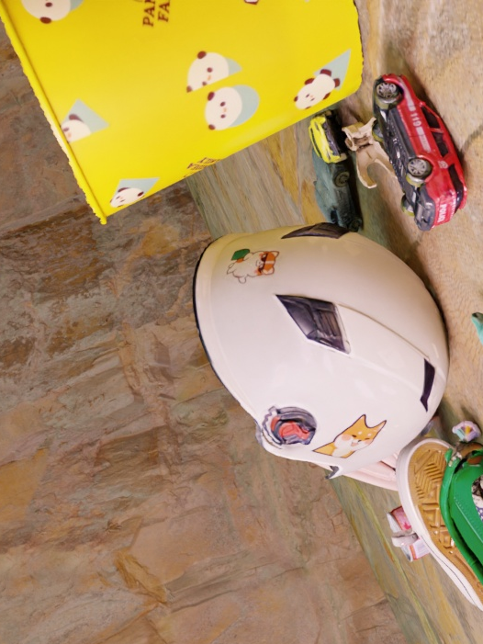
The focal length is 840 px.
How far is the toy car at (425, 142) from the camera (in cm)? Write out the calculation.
Edge pixels: (391, 73), (444, 223)
True size ≈ 11.5 cm
Size in pixels = √((444 - 391)² + (223 - 73)²) = 159 px
Distance = focal length · true size / size in pixels = 840 · 11.5 / 159 = 60.8 cm
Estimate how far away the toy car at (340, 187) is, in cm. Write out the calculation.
Edge pixels: (347, 157), (359, 231)
True size ≈ 8.1 cm
Size in pixels = √((359 - 347)² + (231 - 157)²) = 75 px
Distance = focal length · true size / size in pixels = 840 · 8.1 / 75 = 90.7 cm
